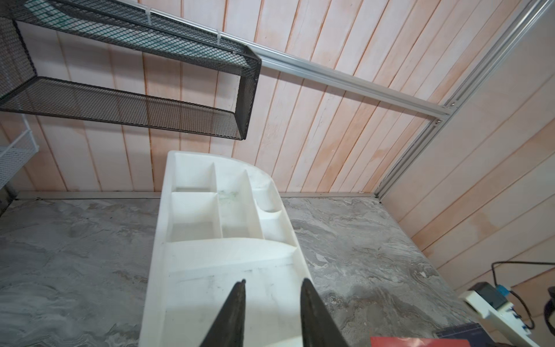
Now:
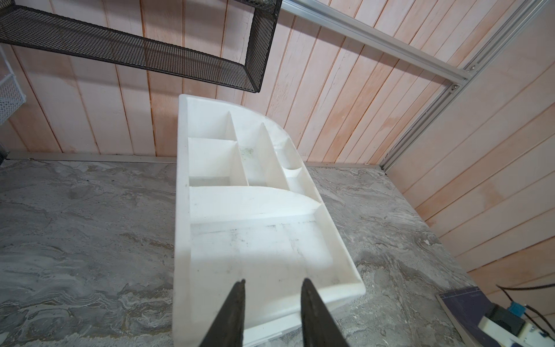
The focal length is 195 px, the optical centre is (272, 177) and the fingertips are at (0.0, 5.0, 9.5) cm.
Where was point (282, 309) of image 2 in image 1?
out of view
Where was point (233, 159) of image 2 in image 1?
[213, 208]
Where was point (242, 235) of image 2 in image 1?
[219, 281]
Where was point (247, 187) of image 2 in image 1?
[221, 239]
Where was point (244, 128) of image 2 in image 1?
[228, 175]
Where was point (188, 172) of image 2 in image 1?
[167, 225]
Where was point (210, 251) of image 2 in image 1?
[186, 299]
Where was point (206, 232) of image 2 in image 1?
[185, 280]
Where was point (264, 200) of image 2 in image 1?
[239, 249]
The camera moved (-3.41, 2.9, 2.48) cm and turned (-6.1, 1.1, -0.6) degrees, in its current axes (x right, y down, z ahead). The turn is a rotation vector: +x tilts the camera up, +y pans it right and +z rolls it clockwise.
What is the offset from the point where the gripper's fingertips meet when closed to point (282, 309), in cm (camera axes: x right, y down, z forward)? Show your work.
Same point in image 1: out of view, so can't triangulate
Estimated depth ≈ 15.2 cm
Right of the camera ≈ 0.8 cm
Down from the camera ≈ 9.7 cm
Offset = (right, down, depth) − fingertips = (0.8, 9.7, 15.2) − (0.0, 5.0, 9.5) = (0.8, 4.7, 5.7) cm
Between the fingers? no
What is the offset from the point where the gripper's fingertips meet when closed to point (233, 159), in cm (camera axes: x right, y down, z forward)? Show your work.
Same point in image 1: (213, 208)
Lens distortion: small, but non-square pixels can throw off triangulation
Estimated depth ≈ 23.6 cm
Right of the camera = (x − centre x) × depth / focal length = (233 − 272) × 23.6 / 195 = -4.7 cm
Down from the camera = (y − centre y) × depth / focal length = (159 − 177) × 23.6 / 195 = -2.2 cm
Offset = (right, down, depth) − fingertips = (-4.7, -2.2, 23.6) − (0.0, 5.0, 9.5) = (-4.7, -7.2, 14.1) cm
Between the fingers? no
